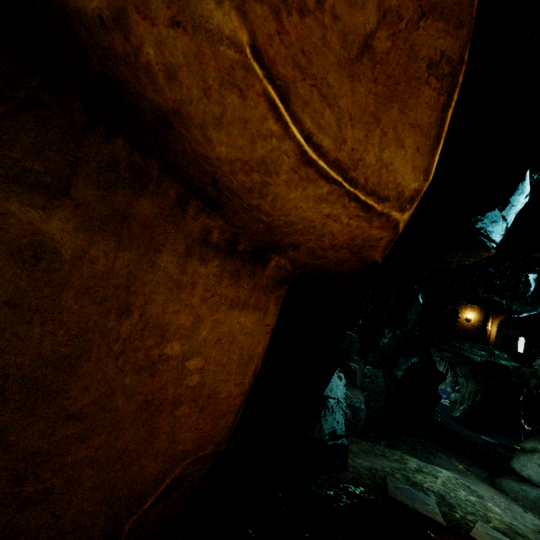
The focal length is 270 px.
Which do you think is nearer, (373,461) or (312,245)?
(312,245)

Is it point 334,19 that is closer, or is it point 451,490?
point 334,19

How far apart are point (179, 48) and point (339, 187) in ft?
3.36

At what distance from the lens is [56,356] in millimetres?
1704

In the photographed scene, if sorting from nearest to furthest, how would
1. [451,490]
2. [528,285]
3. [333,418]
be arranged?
[333,418] → [451,490] → [528,285]

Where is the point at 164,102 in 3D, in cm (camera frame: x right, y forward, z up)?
(-53, 136, 84)

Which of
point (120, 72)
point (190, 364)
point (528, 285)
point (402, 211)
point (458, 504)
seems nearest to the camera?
point (120, 72)

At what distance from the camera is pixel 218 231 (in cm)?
207

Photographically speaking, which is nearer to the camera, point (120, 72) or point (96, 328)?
point (120, 72)

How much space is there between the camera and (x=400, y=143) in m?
1.69

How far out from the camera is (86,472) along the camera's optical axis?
1.73 m

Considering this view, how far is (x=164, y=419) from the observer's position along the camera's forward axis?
193 centimetres

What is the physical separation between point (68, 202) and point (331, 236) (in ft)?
5.68

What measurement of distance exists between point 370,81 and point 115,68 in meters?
1.36

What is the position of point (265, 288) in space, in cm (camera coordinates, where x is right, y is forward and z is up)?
(-4, 225, -15)

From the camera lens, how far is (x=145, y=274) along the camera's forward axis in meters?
1.86

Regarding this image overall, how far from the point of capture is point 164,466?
1946 mm

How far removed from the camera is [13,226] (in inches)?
61.8

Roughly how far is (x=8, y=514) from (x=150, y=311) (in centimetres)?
134

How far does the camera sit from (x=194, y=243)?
78.2 inches

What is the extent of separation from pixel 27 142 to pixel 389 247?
247 cm

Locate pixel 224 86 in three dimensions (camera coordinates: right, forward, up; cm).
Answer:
(-22, 127, 86)

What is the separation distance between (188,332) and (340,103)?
175cm
